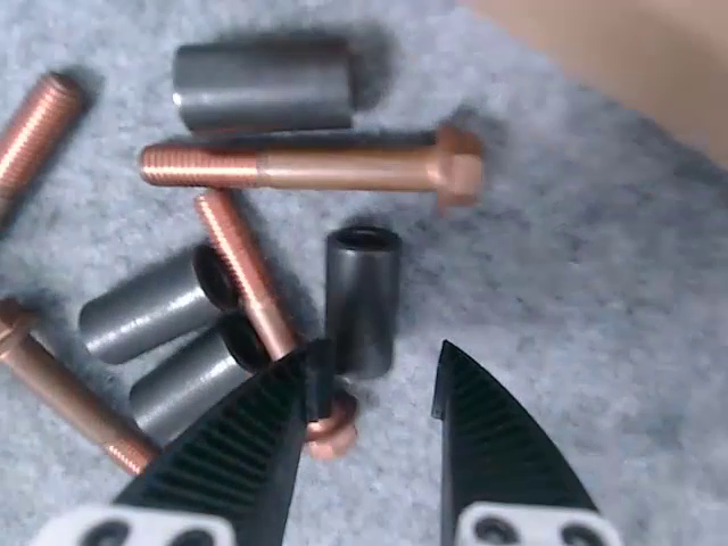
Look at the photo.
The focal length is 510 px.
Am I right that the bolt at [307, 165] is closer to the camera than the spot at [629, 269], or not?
yep
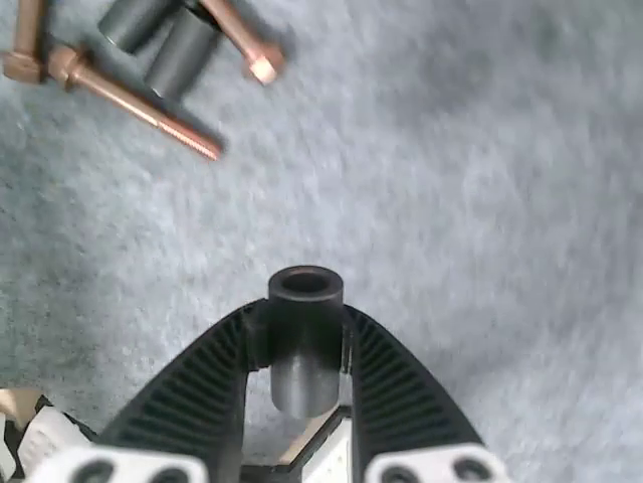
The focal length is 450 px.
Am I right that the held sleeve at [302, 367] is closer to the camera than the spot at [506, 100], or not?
yep
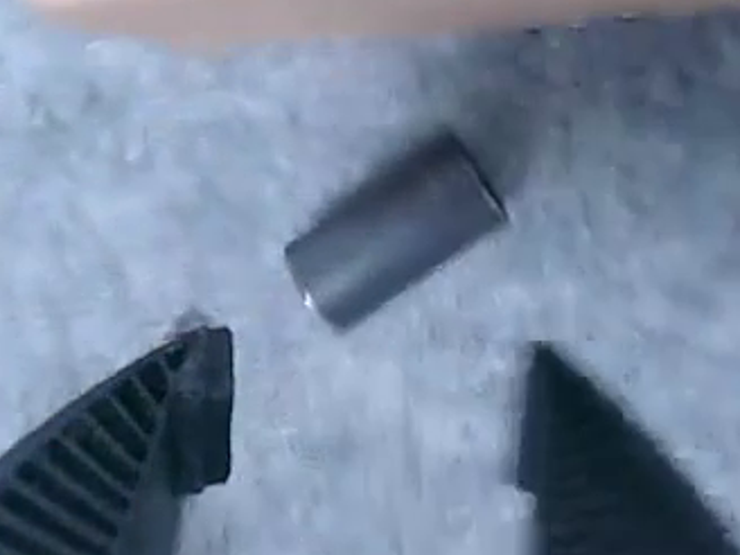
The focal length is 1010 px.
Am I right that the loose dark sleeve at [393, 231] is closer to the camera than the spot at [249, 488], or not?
yep
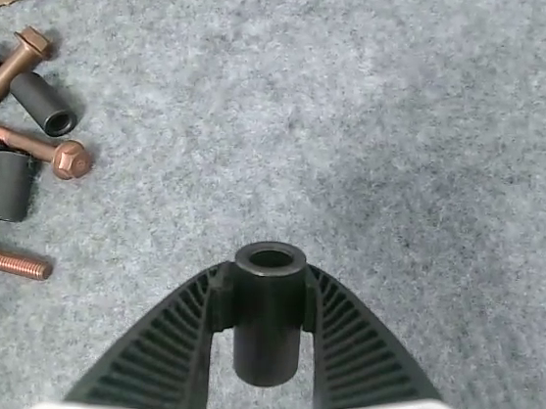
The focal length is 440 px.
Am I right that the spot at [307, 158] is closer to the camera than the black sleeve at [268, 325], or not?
nope
